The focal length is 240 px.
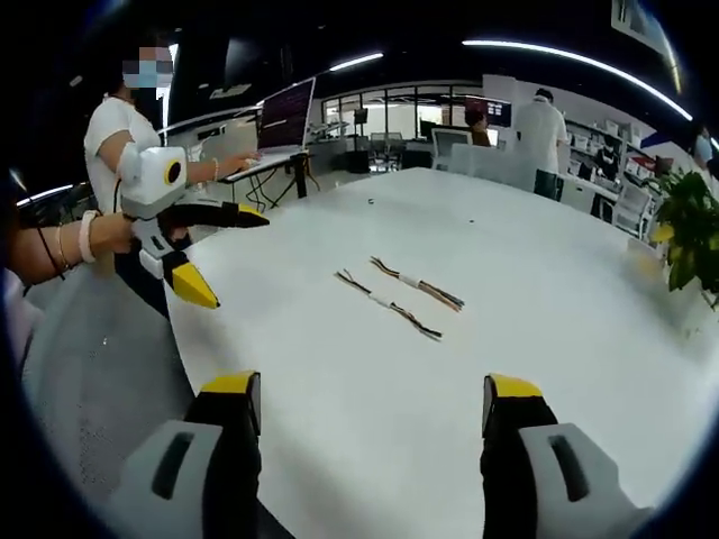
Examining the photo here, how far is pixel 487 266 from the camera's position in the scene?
35.1cm

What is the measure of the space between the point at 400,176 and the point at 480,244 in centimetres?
62.1

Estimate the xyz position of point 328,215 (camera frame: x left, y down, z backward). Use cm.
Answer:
(9.3, -14.0, -56.8)

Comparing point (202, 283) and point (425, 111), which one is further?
point (425, 111)

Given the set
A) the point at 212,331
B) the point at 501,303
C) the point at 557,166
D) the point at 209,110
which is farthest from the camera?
the point at 209,110

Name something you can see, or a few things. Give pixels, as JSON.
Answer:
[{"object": "rounded white housing", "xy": [152, 181]}]

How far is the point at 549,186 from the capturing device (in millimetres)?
1696

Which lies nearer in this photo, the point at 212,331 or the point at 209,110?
the point at 212,331

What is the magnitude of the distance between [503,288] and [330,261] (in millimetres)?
273

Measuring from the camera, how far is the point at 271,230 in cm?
50.7

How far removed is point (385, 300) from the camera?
298 millimetres

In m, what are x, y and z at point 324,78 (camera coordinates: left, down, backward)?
(1.097, -5.036, -4.548)

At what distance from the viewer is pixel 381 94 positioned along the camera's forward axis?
471.6cm

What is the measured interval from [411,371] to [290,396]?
4.62 inches

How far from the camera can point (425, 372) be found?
0.21 meters

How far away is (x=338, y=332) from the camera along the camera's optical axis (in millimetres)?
256

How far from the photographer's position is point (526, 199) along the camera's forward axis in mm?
718

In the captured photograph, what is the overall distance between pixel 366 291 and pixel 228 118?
6.49 m
